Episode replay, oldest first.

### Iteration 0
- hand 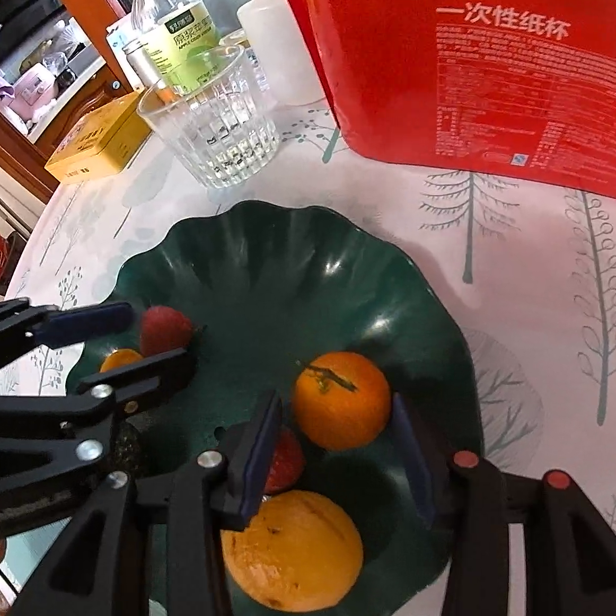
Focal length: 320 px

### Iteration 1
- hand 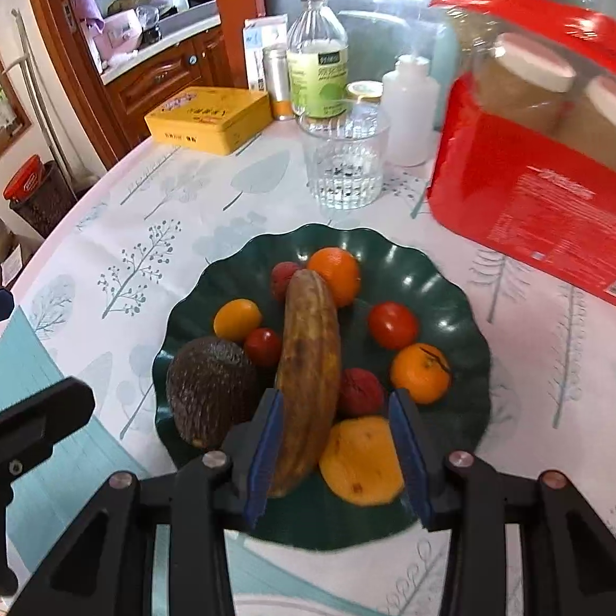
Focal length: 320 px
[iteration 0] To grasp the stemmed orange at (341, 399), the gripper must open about 35 millimeters.
